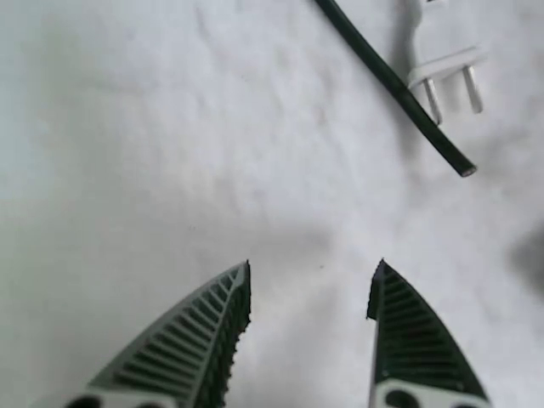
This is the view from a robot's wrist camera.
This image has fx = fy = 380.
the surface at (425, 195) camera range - 13.3 centimeters
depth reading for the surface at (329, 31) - 13.1 centimeters
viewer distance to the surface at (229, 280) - 11.3 centimeters
